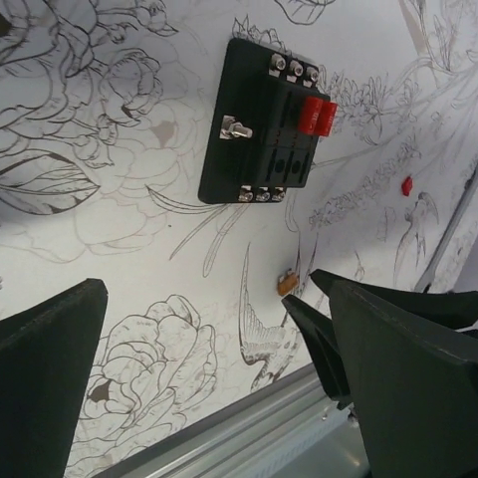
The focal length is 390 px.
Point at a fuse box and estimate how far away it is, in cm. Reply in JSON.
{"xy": [260, 124], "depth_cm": 20.6}
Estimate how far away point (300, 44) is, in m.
0.222
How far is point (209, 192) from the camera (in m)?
0.218
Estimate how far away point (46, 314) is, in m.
0.105
